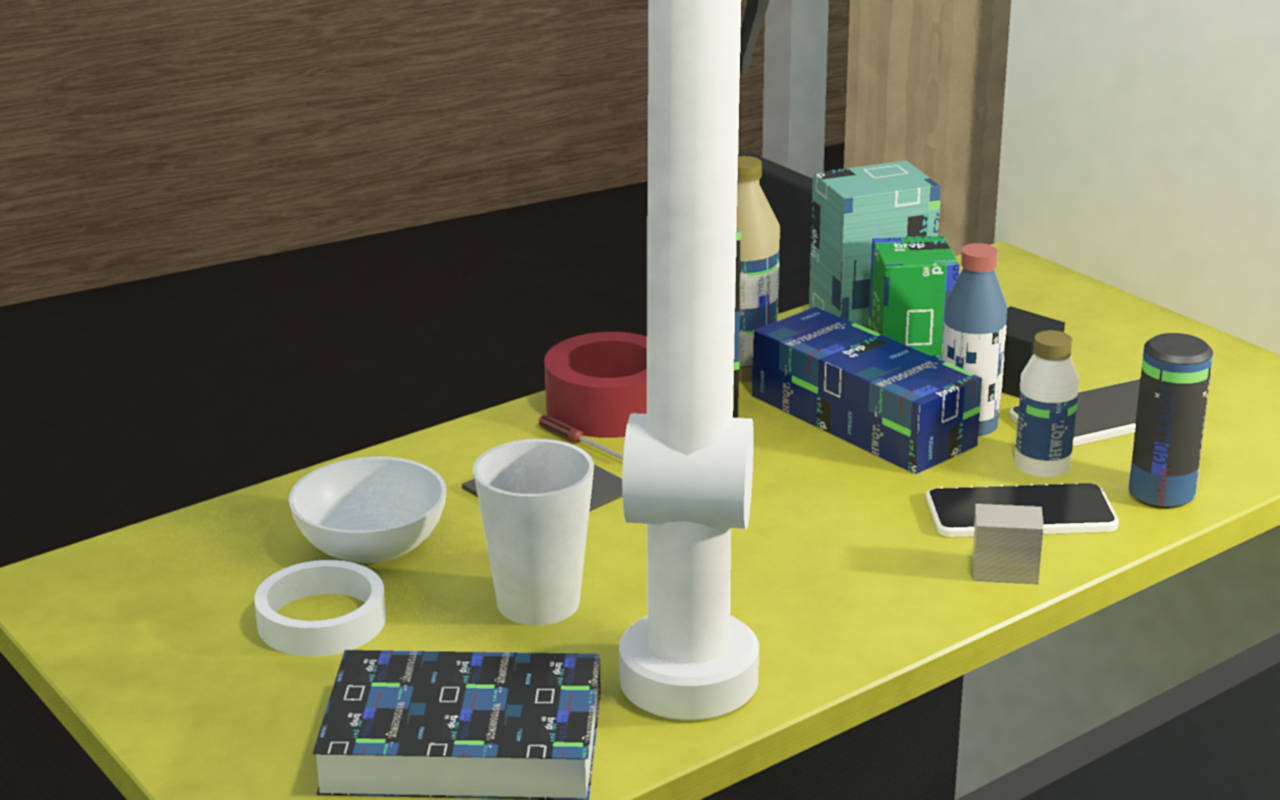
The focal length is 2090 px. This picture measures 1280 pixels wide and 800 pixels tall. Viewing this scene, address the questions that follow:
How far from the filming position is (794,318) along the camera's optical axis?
184.3 centimetres

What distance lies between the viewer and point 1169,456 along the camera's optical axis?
163.8cm

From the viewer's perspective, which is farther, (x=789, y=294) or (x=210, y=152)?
(x=210, y=152)

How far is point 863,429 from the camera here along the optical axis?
175.0 centimetres

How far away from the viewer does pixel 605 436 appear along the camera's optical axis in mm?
1782

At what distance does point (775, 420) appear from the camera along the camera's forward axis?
1.809 metres

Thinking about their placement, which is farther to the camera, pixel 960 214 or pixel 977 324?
pixel 960 214

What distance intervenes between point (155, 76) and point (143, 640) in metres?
3.057

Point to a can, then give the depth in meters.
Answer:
[1170, 419], 1.625 meters

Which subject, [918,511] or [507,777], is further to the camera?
[918,511]

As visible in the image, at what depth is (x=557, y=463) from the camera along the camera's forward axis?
1.533 m

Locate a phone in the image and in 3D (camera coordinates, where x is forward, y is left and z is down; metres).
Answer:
[1054,501], at (1.659, -0.330, 0.081)

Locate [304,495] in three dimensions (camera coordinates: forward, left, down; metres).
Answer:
(1.624, 0.261, 0.074)

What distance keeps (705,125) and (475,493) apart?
1.703 feet

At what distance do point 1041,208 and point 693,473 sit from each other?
89.4 cm

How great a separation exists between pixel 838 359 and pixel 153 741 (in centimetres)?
67.1

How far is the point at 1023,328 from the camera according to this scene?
6.036 ft

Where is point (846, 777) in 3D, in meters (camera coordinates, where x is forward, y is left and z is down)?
(2.913, -0.288, 0.527)

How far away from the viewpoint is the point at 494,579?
1.522m
